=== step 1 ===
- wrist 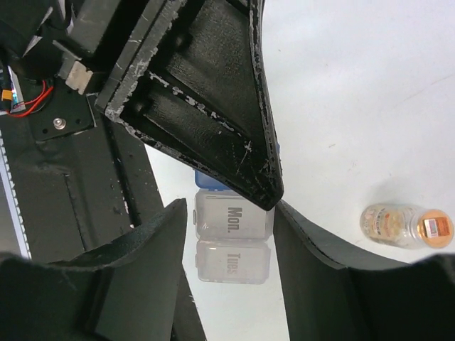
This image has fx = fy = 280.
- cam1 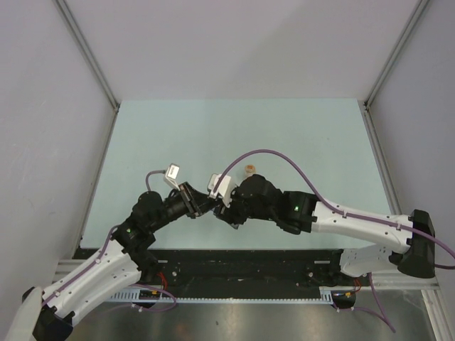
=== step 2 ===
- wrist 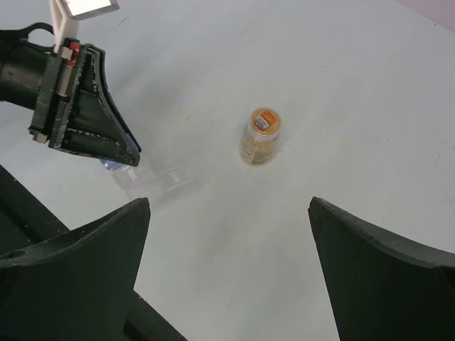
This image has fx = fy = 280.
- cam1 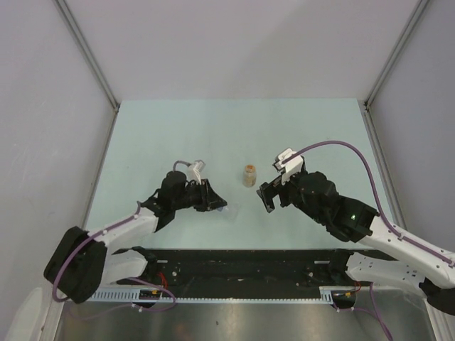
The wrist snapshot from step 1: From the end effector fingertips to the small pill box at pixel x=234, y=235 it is 1.8 centimeters.
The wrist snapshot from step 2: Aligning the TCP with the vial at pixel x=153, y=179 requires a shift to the left.
